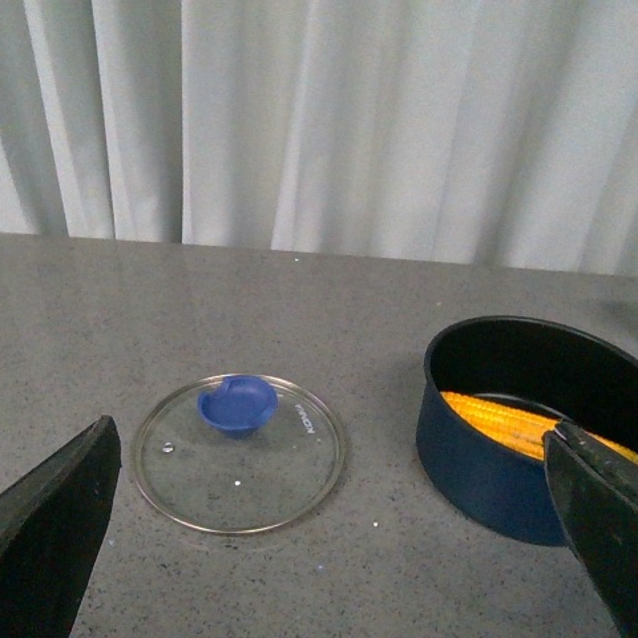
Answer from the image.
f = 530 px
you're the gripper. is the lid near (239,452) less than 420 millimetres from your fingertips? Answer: Yes.
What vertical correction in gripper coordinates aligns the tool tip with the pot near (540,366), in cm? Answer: 18.5 centimetres down.
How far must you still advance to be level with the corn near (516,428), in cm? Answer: 23.0 centimetres.
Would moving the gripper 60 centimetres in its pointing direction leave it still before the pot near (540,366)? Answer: No.
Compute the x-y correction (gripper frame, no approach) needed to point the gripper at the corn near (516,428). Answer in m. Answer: 0.172 metres right, then 0.197 metres down.
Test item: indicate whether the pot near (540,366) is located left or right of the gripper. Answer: Right.
